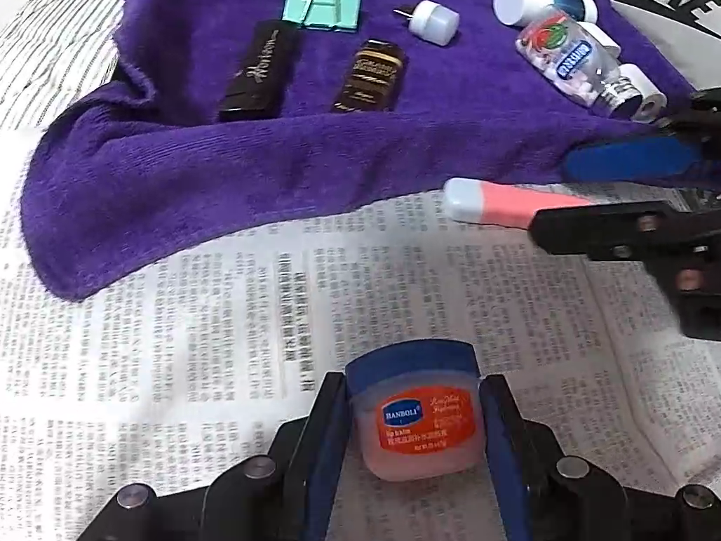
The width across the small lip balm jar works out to 33 mm.
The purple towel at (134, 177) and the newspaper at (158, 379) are 62 mm apart.
